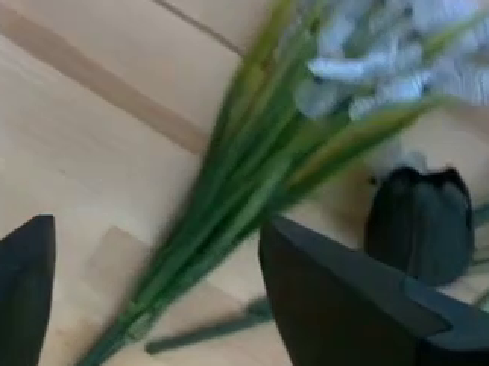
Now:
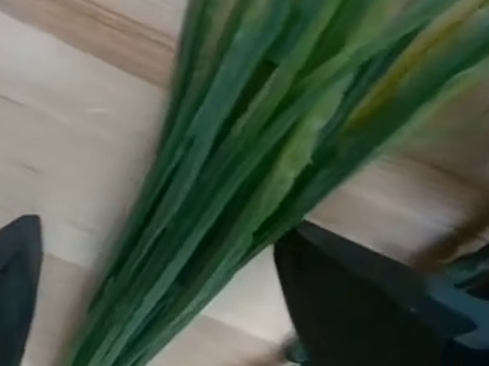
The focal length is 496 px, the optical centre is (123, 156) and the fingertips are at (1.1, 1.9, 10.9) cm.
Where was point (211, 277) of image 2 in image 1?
[210, 253]
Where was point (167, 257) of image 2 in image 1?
[192, 239]
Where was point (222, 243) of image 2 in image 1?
[222, 233]
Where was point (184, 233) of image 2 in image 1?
[201, 227]
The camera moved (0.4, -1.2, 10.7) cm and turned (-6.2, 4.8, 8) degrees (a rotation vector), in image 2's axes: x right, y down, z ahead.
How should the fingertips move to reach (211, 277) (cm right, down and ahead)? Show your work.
In image 1: (210, 253)
Lens distortion: small
Corrected for the turn = (210, 253) rotated by (6.2, -4.8, -8) degrees = (175, 188)
Shift in y = 188 - 277 = -89 px
Pixels from centre = 188 - 156 = 32 px
Depth = (focal length · move down - pixels from centre · move ahead) / shift = (496 · (-1.2) - 32 · 10.7) / (-89) = (-595.2 - 342.4) / (-89) = -937.6 / (-89) = 10.5 cm
Right of the camera = (x - centre x) · depth / focal length = (211 - 123) · 10.5 / 496 = 1.9 cm
Down from the camera = (y - centre y) · depth / focal length = (277 - 156) · 10.5 / 496 = 2.6 cm
From the fingertips = (right, down, depth) - fingertips = (1.9, 2.6, 10.5) - (1.1, 1.9, 10.9) = (0.8, 0.7, -0.4) cm
Between the fingers? yes
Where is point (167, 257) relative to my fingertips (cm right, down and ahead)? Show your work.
In image 1: (192, 239)
Lens distortion: small
Corrected for the turn = (192, 239) rotated by (6.2, -4.8, -8) degrees = (157, 177)
Shift in y = 177 - 257 = -80 px
Pixels from centre = 177 - 156 = 21 px
Depth = (focal length · move down - pixels from centre · move ahead) / shift = (496 · (-1.2) - 21 · 10.7) / (-80) = (-595.2 - 224.7) / (-80) = -819.9 / (-80) = 10.2 cm
Right of the camera = (x - centre x) · depth / focal length = (167 - 123) · 10.2 / 496 = 0.9 cm
Down from the camera = (y - centre y) · depth / focal length = (257 - 156) · 10.2 / 496 = 2.1 cm
From the fingertips = (right, down, depth) - fingertips = (0.9, 2.1, 10.2) - (1.1, 1.9, 10.9) = (-0.2, 0.2, -0.7) cm
Between the fingers? yes
